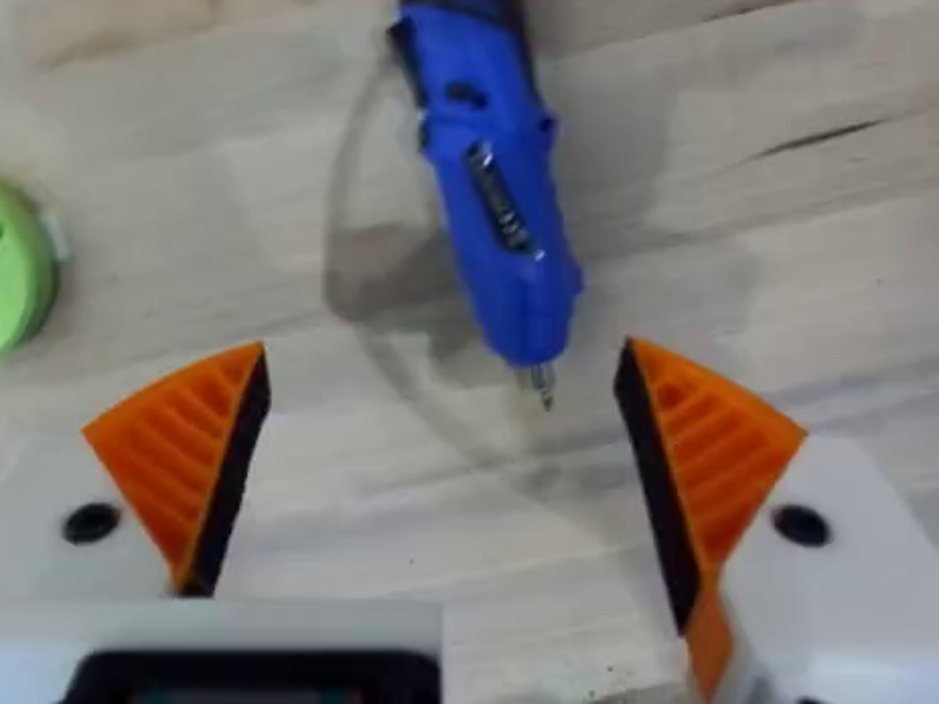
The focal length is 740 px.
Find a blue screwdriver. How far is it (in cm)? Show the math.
Position in the image: (461, 43)
Endpoints: (443, 199), (549, 168)
Apparent span = √((549 − 443)² + (199 − 168)²) = 110 px
Real span ≈ 4.4 cm
Distance = focal length × real span ÷ apparent span = 740 × 4.4 ÷ 110 = 29.6 cm
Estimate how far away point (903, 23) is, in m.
0.31
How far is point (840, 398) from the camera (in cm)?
35.1
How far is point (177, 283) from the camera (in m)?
0.35
